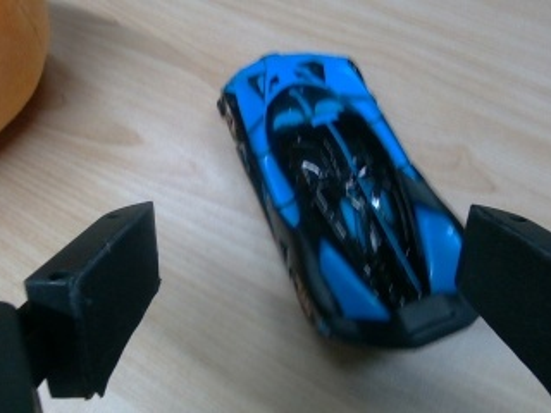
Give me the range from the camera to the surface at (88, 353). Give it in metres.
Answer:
The surface at (88, 353) has a depth from the camera of 0.06 m.
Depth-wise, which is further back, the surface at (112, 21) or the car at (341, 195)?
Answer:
Between the car at (341, 195) and the surface at (112, 21), the one that lies farther from the camera is the surface at (112, 21).
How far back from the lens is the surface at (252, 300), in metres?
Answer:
Looking through the camera, the surface at (252, 300) is about 0.15 m away.
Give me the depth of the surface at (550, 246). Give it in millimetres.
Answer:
Looking through the camera, the surface at (550, 246) is about 70 mm away.
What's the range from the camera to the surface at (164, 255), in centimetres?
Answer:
Along the camera's viewing axis, the surface at (164, 255) is 16 cm out.
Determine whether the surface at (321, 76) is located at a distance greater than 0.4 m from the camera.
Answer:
no
